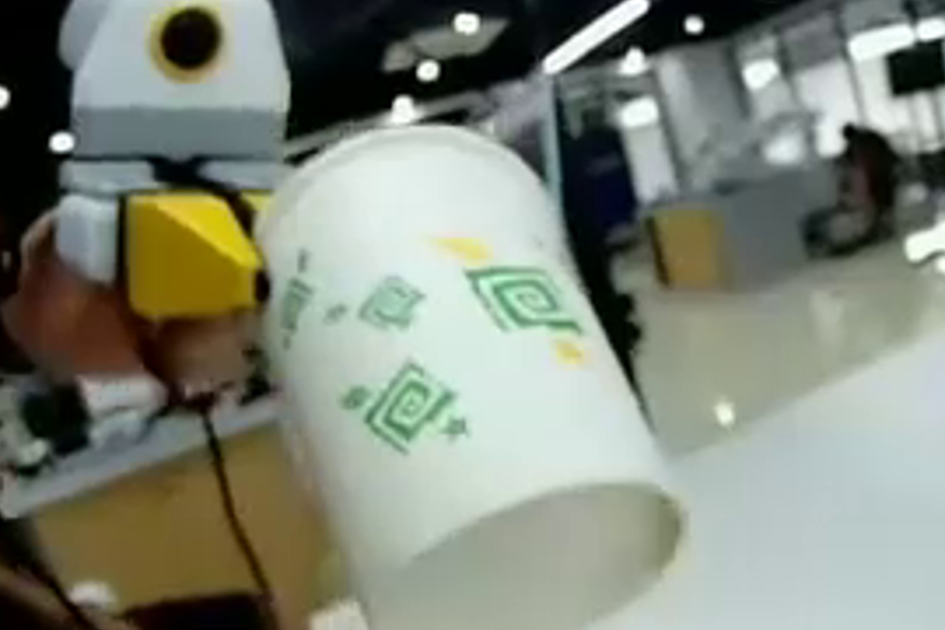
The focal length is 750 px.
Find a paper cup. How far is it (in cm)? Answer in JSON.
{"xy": [470, 435], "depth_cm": 10.6}
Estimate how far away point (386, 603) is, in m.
0.112
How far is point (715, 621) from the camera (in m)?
0.453
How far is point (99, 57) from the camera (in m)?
0.200
